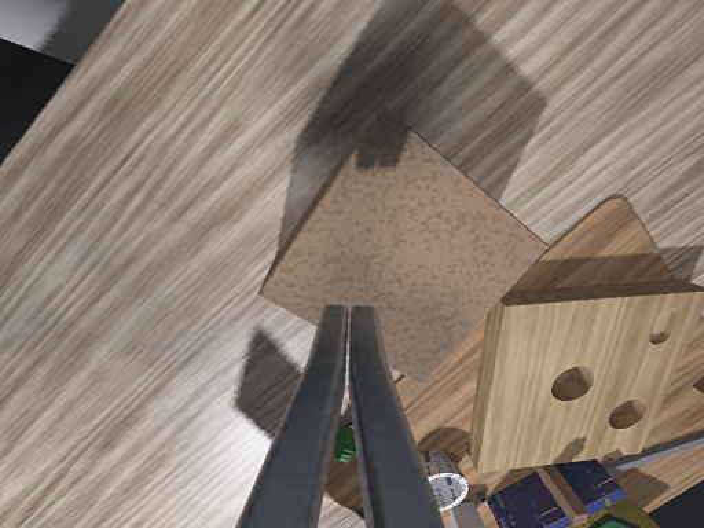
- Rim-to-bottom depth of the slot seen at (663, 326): 0.5 cm
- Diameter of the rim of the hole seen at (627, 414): 3.2 cm
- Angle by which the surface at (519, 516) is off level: 90°
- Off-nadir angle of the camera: 21°
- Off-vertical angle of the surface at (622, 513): 1°
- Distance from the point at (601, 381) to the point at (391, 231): 22.3 cm
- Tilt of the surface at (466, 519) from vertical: 0°
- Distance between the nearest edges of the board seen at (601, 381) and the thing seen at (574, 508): 0.5 cm
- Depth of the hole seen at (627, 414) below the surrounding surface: 1.4 cm
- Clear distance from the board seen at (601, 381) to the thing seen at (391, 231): 3.6 cm
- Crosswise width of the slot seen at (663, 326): 1.7 cm
